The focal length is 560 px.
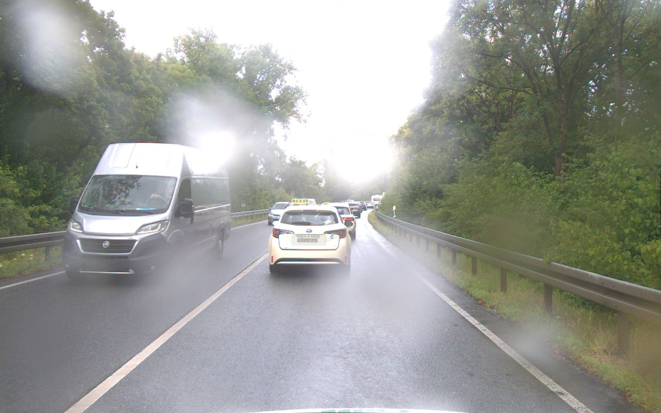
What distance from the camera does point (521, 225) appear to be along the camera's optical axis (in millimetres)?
13305

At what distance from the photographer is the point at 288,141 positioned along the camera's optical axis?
79848 millimetres

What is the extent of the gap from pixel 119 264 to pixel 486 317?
707 centimetres

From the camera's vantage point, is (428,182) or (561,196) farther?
(428,182)

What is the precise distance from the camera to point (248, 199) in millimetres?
55337

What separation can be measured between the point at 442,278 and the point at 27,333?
7536 mm

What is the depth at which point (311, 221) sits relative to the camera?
12.0m

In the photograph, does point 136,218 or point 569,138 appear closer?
point 136,218

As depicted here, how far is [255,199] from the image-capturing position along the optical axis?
194 ft

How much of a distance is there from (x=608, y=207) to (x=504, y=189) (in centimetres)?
727

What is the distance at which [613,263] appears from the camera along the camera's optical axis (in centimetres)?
692

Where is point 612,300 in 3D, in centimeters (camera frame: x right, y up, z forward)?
(286, -96, 575)

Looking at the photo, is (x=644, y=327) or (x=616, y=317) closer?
(x=644, y=327)

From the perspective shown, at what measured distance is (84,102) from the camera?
20159 millimetres

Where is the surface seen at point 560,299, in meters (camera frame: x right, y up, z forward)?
(3.52, -1.45, 8.71)

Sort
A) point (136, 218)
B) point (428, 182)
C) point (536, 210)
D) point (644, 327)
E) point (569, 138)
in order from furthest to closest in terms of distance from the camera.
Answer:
point (428, 182) → point (569, 138) → point (536, 210) → point (136, 218) → point (644, 327)

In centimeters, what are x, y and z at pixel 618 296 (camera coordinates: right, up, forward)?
(288, -90, 567)

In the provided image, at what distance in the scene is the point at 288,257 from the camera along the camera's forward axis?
11057mm

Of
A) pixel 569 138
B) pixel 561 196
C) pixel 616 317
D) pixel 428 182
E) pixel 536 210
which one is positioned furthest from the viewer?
pixel 428 182

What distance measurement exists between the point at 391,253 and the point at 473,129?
1471 cm

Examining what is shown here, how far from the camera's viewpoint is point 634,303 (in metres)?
5.33

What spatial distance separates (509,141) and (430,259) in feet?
32.8

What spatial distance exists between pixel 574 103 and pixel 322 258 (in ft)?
47.9
